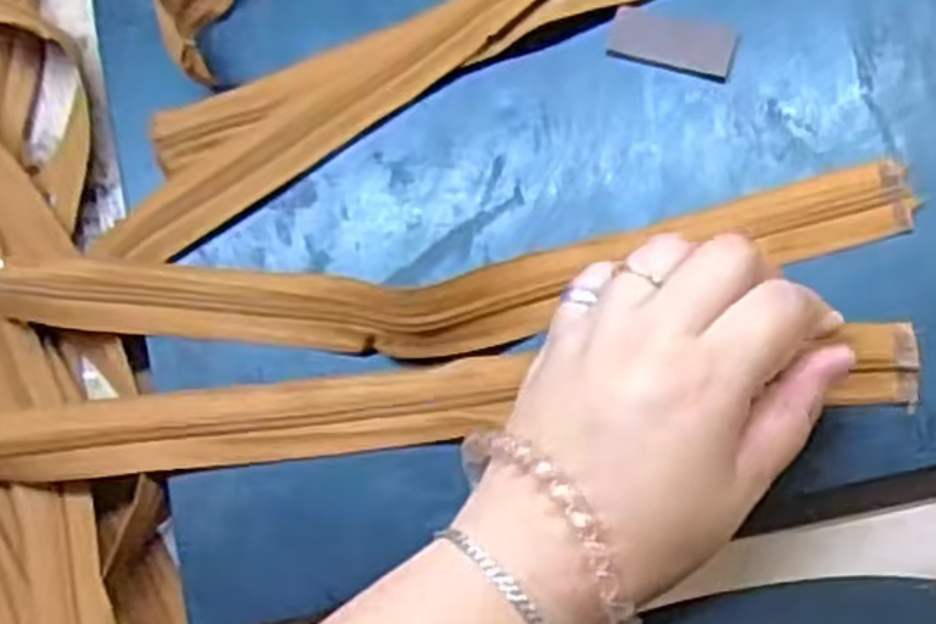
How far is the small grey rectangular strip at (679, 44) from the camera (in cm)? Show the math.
Endpoints: (611, 28), (735, 57)
Actual span ≈ 5.1 cm
Apparent span = √((735 - 611)² + (57 - 28)²) = 127 px
Focal length ≈ 1030 px
Depth = focal length · actual span / apparent span = 1030 · 5.1 / 127 = 41.4 cm
